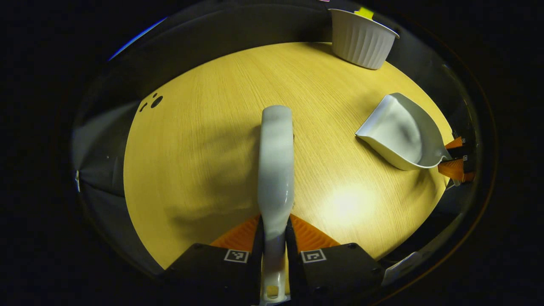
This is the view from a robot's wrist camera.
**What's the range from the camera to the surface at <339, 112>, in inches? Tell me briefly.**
Somewhere near 7.9 inches.

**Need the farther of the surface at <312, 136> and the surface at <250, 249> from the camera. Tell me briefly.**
That would be the surface at <312, 136>.

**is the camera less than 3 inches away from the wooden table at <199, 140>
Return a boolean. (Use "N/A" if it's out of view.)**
False

